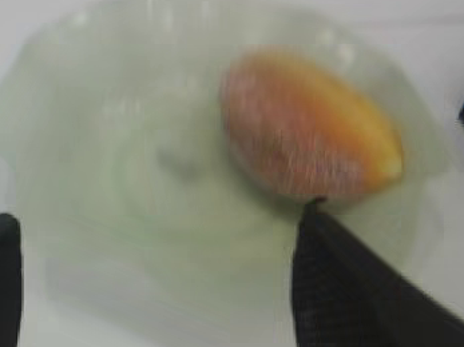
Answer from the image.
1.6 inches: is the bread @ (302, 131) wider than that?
Yes
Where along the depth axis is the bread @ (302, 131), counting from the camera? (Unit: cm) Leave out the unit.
30.1
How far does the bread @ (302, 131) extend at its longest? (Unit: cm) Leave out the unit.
9.7
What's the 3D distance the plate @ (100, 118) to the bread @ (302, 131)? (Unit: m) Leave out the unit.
0.123
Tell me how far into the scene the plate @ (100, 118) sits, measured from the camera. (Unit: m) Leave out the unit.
0.377
